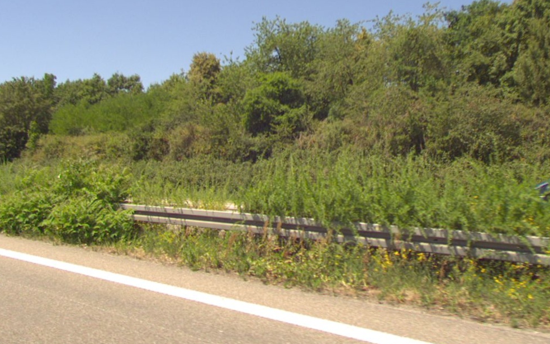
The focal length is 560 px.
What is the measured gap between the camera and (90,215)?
1104 centimetres

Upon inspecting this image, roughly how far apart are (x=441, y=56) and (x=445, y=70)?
3.06 feet

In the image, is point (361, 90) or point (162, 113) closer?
point (361, 90)

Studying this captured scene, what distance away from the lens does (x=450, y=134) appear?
30.5 meters

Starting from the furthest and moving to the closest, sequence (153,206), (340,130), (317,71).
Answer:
(317,71)
(340,130)
(153,206)

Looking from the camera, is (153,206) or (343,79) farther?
(343,79)

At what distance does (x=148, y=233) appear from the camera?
10420 mm

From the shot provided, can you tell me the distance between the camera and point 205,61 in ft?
193

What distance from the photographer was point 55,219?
11.4 m

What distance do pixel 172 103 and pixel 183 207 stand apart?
49.9m

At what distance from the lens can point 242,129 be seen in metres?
40.6

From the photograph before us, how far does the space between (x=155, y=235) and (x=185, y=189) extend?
156cm

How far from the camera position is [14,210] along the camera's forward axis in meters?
12.4

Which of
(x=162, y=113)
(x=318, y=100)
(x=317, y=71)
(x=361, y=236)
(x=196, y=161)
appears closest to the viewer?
(x=361, y=236)

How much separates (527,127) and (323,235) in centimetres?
2470

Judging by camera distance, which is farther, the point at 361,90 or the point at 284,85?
the point at 284,85

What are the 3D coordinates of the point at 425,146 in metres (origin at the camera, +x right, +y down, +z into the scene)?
(8.69, -1.48, 32.75)

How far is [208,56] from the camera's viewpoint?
59.0 meters

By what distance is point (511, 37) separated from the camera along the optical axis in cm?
3174

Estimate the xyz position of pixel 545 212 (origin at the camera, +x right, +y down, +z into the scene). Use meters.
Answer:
(3.05, 0.44, 6.45)

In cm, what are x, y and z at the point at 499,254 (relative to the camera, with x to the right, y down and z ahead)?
(255, 91, 647)

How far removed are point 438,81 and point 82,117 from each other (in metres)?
44.4

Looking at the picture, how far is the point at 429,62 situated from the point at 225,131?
16149 mm
